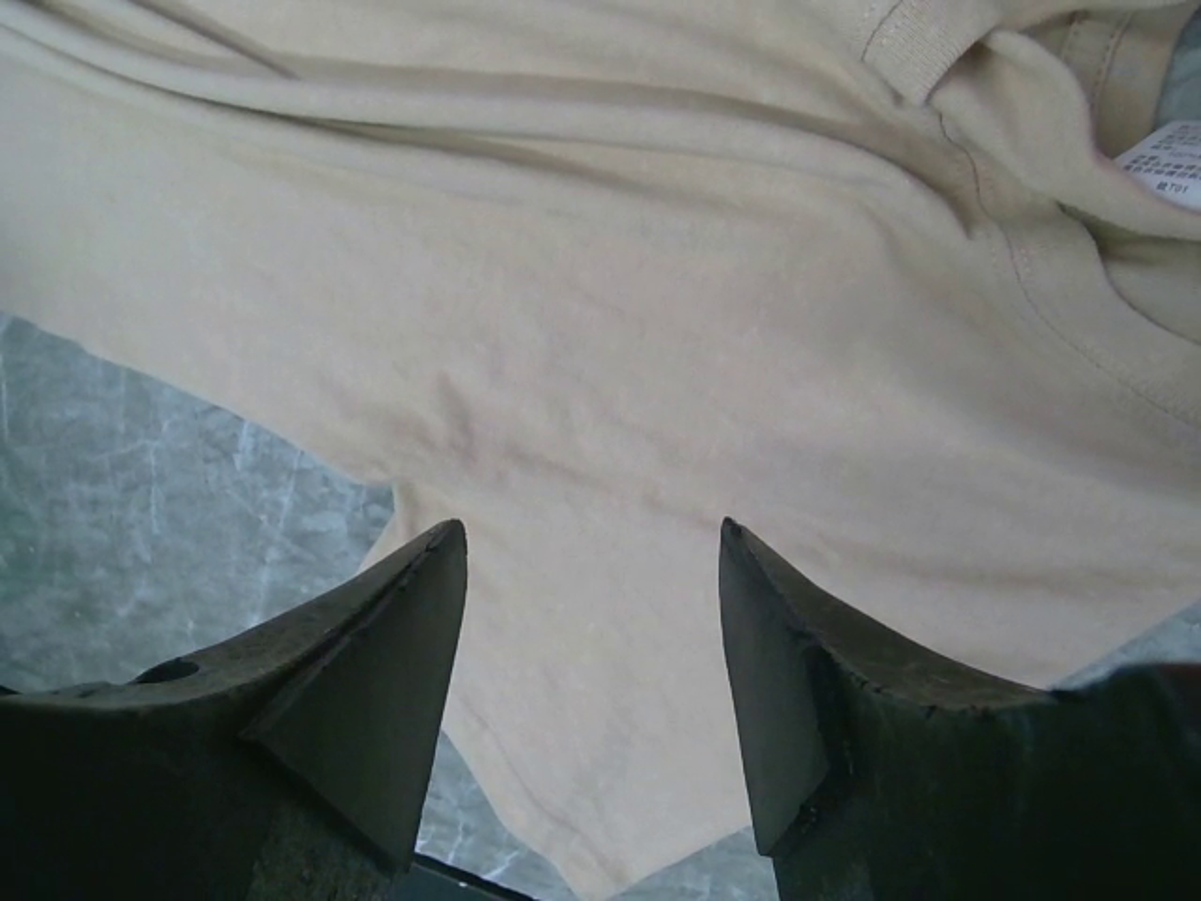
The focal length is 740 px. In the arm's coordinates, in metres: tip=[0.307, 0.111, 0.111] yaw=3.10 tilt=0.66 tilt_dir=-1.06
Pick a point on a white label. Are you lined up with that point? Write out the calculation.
White label: pixel (1166, 160)
Spot straight below the gripper: (719, 410)
Error right in the picture ≈ 0.102 m
Error up in the picture ≈ 0.073 m
Picture right, in the arm's axes = (cos(yaw), sin(yaw)) = (cos(3.10), sin(3.10)) = (-0.999, 0.042)
Picture up, in the arm's axes = (-sin(yaw), cos(yaw)) = (-0.042, -0.999)
Move = error right × picture right + error up × picture up = 0.102 × (-0.999, 0.042) + 0.073 × (-0.042, -0.999) = (-0.105, -0.069) m
Target = tip + move = (0.307, 0.111) + (-0.105, -0.069) = (0.202, 0.042) m
Distance to move = √((-0.105)² + (-0.069)²) = 0.126 m
Lined up (within 0.02 m)? 0.126 ≥ 0.02, so no
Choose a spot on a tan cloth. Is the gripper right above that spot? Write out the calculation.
Tan cloth: pixel (607, 276)
Spot straight below the gripper: (719, 410)
Error right in the picture ≈ -0.038 m
Error up in the picture ≈ 0.041 m
Picture right, in the arm's axes = (cos(yaw), sin(yaw)) = (cos(3.10), sin(3.10)) = (-0.999, 0.042)
Picture up, in the arm's axes = (-sin(yaw), cos(yaw)) = (-0.042, -0.999)
Move = error right × picture right + error up × picture up = -0.038 × (-0.999, 0.042) + 0.041 × (-0.042, -0.999) = (0.036, -0.043) m
Target = tip + move = (0.307, 0.111) + (0.036, -0.043) = (0.343, 0.068) m
Distance to move = √(0.036² + (-0.043)²) = 0.056 m
Lined up (within 0.02 m)? 0.056 ≥ 0.02, so no
